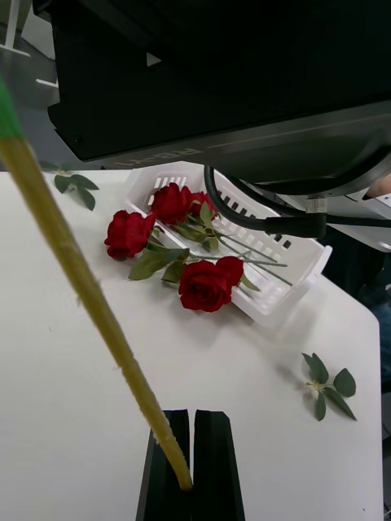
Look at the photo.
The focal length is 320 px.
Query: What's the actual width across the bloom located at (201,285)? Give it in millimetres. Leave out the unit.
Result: 91
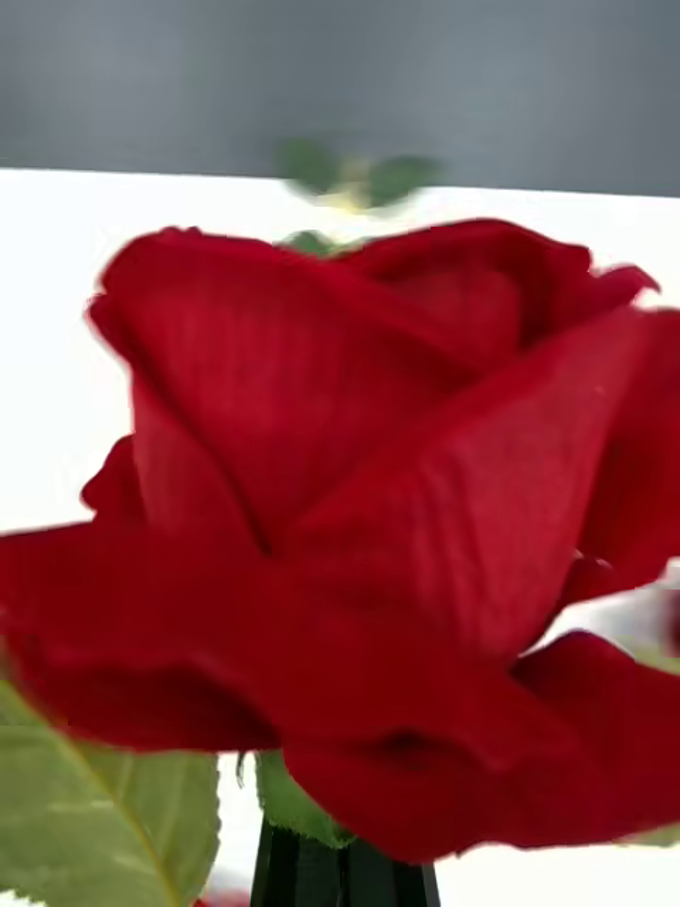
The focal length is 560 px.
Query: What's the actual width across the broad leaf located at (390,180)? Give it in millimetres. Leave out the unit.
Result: 23
